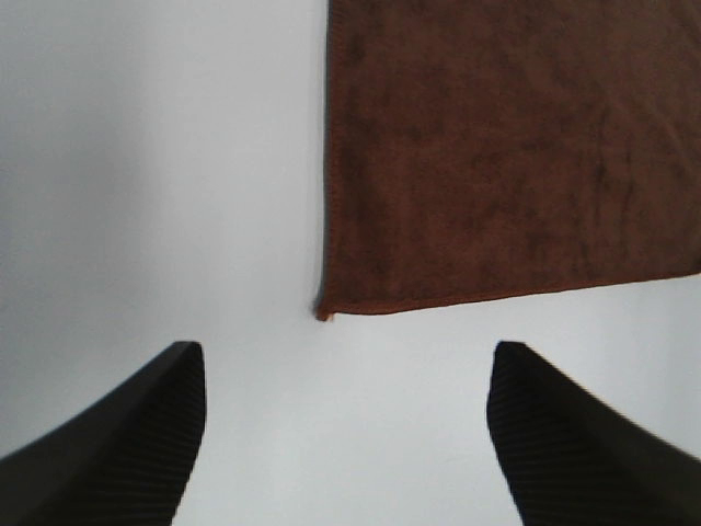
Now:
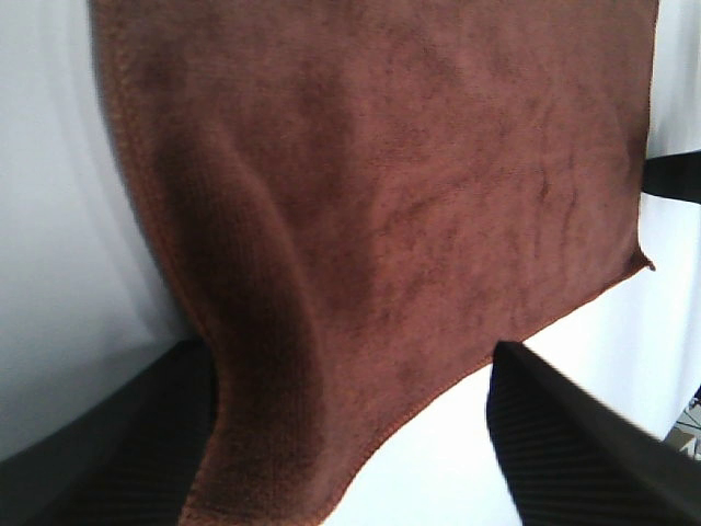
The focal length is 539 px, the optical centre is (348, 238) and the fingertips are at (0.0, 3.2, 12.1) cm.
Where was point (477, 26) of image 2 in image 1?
[541, 48]
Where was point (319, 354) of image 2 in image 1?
[424, 228]
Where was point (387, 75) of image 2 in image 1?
[476, 68]
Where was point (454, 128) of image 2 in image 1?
[523, 110]
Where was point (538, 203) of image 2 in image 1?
[597, 181]
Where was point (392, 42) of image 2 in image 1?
[479, 50]
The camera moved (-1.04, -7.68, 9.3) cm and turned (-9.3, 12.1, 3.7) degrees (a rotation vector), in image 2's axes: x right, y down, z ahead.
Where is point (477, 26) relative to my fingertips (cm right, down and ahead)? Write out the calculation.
In image 1: (541, 48)
Lens distortion: small
With the camera's turn undone = (541, 48) rotated by (9.3, -12.1, -3.7) degrees = (414, -54)
Shift in y = -54 - 26 = -80 px
Pixels from centre = -54 - 238 = -292 px
Depth = (focal length * move down - pixels from centre * move ahead) / shift = (539 * (-7.68) - (-292) * 9.3) / (-80) = (-4139.52 - (-2715.6)) / (-80) = -1423.92 / (-80) = 17.8 cm
Right of the camera = (x - centre x) * depth / focal length = (477 - 348) * 17.8 / 539 = 4.3 cm
Down from the camera = (y - centre y) * depth / focal length = (26 - 238) * 17.8 / 539 = -7.0 cm
Offset = (right, down, depth) - fingertips = (4.3, -7.0, 17.8) - (0.0, 3.2, 12.1) = (4.3, -10.2, 5.7) cm
Would closing now pinch that exact spot? no
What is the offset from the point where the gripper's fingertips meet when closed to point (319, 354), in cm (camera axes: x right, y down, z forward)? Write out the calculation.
In image 1: (424, 228)
Lens distortion: small
With the camera's turn undone = (424, 228) rotated by (9.3, -12.1, -3.7) degrees = (306, 138)
Shift in y = 138 - 354 = -216 px
Pixels from centre = 138 - 238 = -100 px
Depth = (focal length * move down - pixels from centre * move ahead) / shift = (539 * (-7.68) - (-100) * 9.3) / (-216) = (-4139.52 - (-930)) / (-216) = -3209.52 / (-216) = 14.9 cm
Right of the camera = (x - centre x) * depth / focal length = (319 - 348) * 14.9 / 539 = -0.8 cm
Down from the camera = (y - centre y) * depth / focal length = (354 - 238) * 14.9 / 539 = 3.2 cm
Offset = (right, down, depth) - fingertips = (-0.8, 3.2, 14.9) - (0.0, 3.2, 12.1) = (-0.8, 0.0, 2.8) cm
Would closing now pinch that exact spot? no
